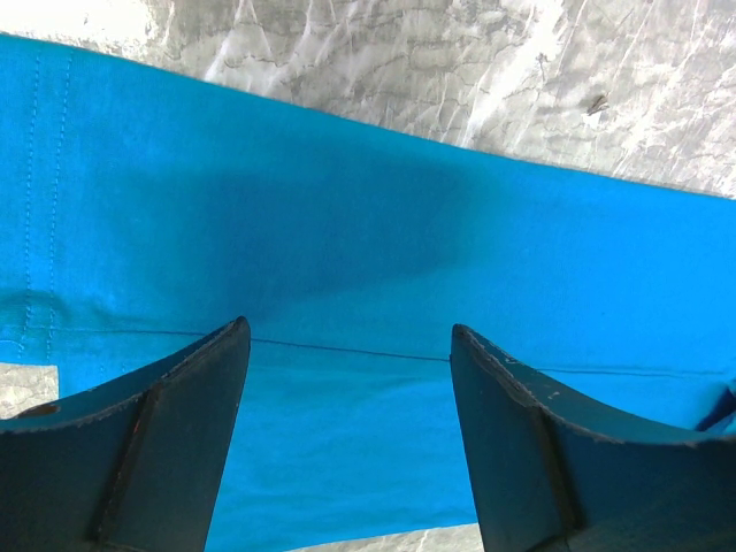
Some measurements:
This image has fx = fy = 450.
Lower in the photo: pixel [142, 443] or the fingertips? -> In the photo, pixel [142, 443] appears lower than the fingertips.
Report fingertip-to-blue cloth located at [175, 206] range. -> 2.8 in in a straight line.
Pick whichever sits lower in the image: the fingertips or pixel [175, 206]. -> The fingertips are lower in the image.
